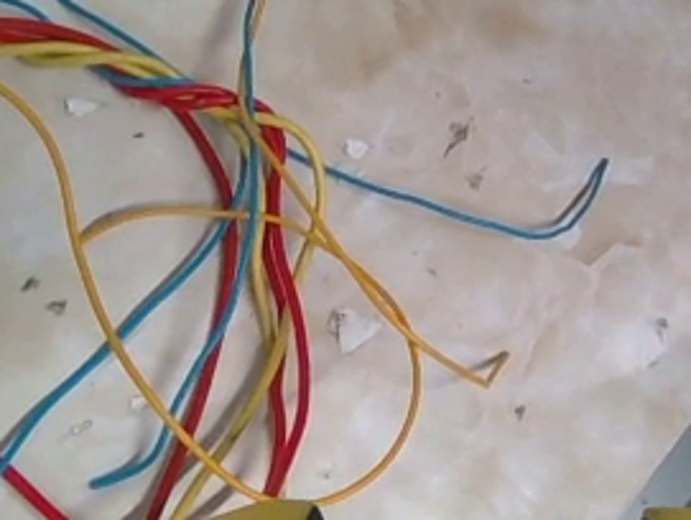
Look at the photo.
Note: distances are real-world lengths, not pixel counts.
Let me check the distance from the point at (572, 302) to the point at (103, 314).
15.4cm

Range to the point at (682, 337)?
35.0cm

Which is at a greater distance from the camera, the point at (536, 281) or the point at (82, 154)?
the point at (536, 281)

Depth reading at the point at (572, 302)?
33.3cm

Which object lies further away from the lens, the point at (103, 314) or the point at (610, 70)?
the point at (610, 70)

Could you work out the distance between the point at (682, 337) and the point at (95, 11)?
22.3cm

